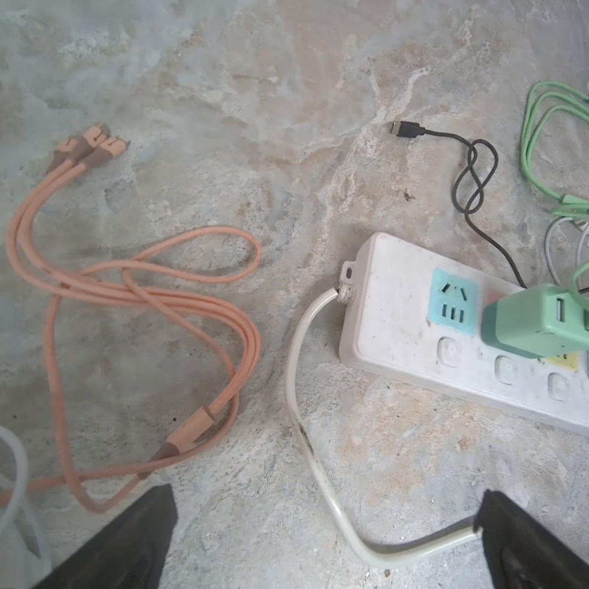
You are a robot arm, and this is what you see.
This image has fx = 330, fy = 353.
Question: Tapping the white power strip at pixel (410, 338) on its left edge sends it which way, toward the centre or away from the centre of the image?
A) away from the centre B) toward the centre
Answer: A

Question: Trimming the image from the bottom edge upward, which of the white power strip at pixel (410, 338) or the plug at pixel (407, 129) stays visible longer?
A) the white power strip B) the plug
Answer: B

